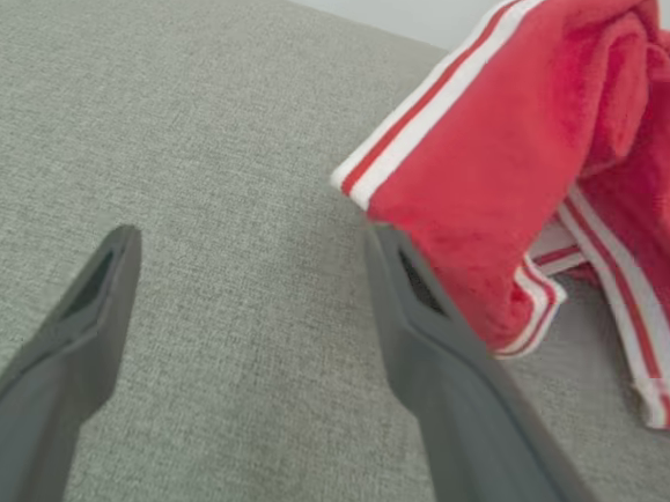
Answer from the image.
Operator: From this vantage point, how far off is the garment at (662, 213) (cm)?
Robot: Around 17.2 centimetres
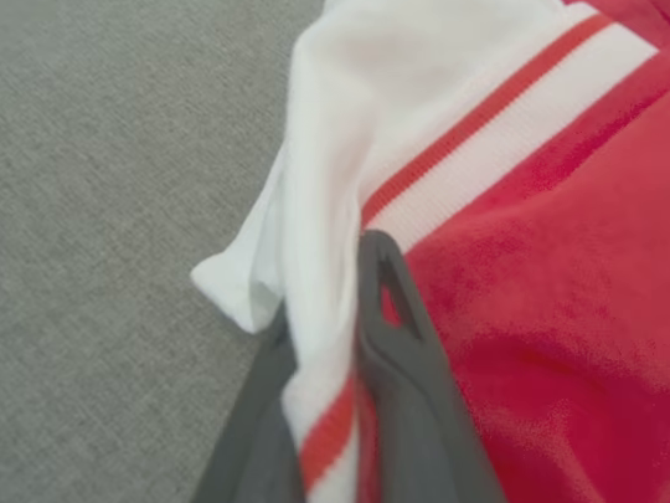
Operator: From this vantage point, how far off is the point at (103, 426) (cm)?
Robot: Around 11.1 centimetres
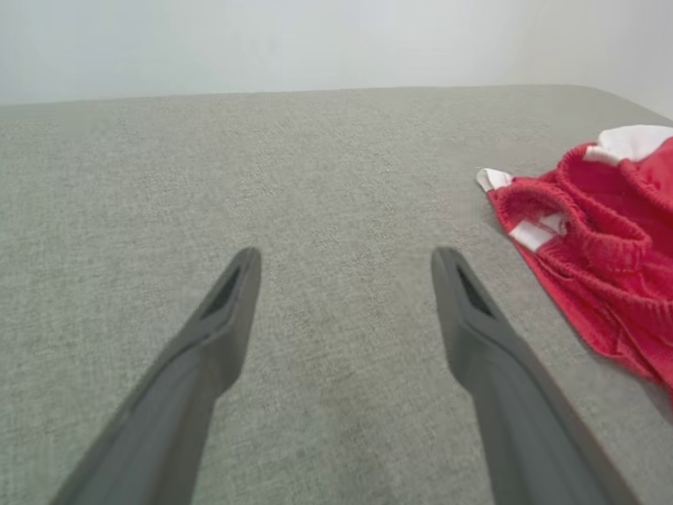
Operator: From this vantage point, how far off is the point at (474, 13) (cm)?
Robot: Around 55.5 centimetres
